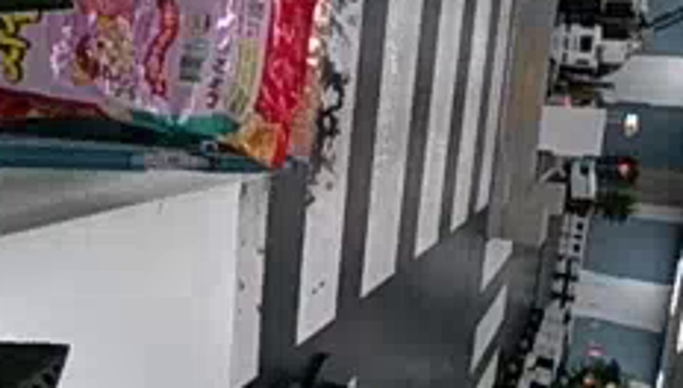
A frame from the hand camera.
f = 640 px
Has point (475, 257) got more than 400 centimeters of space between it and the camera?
yes

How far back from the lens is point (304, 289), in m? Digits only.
2.769

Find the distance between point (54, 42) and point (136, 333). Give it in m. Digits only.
0.325

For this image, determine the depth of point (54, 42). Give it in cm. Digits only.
35.5

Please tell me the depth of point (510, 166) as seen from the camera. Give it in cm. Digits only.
685.6

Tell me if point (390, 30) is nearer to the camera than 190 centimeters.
no

